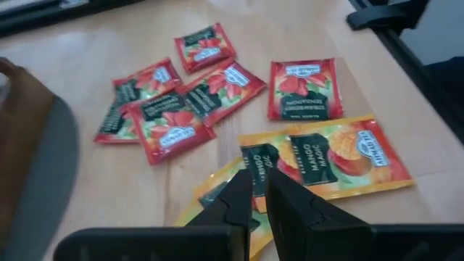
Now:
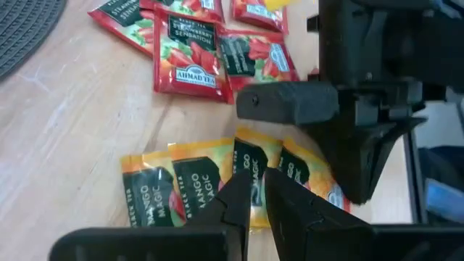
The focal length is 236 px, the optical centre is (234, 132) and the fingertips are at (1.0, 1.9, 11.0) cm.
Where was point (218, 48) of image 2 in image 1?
[186, 103]
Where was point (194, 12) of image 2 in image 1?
[158, 91]
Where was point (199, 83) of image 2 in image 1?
[182, 139]
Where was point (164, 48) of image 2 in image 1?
[146, 131]
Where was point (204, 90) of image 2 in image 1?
[188, 141]
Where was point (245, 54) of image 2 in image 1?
[207, 94]
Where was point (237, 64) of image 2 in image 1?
[204, 105]
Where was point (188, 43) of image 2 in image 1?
[161, 115]
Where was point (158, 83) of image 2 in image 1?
[151, 158]
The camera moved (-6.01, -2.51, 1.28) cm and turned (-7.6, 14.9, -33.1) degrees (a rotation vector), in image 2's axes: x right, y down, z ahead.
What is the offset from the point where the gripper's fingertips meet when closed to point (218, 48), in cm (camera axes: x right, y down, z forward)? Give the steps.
Same point in image 1: (186, 103)
Lens distortion: small
Without the rotation = (186, 103) rotated by (7.6, -14.9, 33.1) degrees = (155, 26)
Disparity in x = 155 − 218 = -63 px
Pixels from centre = 155 − 234 = -79 px
Depth = (focal length × move right − pixels from centre × move ahead) ÷ disparity = (236 × (-6.01) − (-79) × 1.28) ÷ (-63) = (-1418.36 − (-101.12)) ÷ (-63) = -1317.24 ÷ (-63) = 20.9 cm
Right of the camera = (x − centre x) × depth ÷ focal length = (218 − 234) × 20.9 ÷ 236 = -1.4 cm
Down from the camera = (y − centre y) × depth ÷ focal length = (48 − 132) × 20.9 ÷ 236 = -7.4 cm
Offset = (right, down, depth) − fingertips = (-1.4, -7.4, 20.9) − (1.0, 1.9, 11.0) = (-2.4, -9.3, 9.9) cm
Between the fingers? no
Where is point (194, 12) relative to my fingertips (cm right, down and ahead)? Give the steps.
Same point in image 1: (158, 91)
Lens distortion: small
Without the rotation = (158, 91) rotated by (7.6, -14.9, 33.1) degrees = (133, -7)
Disparity in x = 133 − 194 = -61 px
Pixels from centre = 133 − 234 = -101 px
Depth = (focal length × move right − pixels from centre × move ahead) ÷ disparity = (236 × (-6.01) − (-101) × 1.28) ÷ (-61) = (-1418.36 − (-129.28)) ÷ (-61) = -1289.08 ÷ (-61) = 21.1 cm
Right of the camera ≈ -3.6 cm
Down from the camera ≈ -10.9 cm
Offset = (right, down, depth) − fingertips = (-3.6, -10.9, 21.1) − (1.0, 1.9, 11.0) = (-4.6, -12.8, 10.1) cm
Between the fingers? no
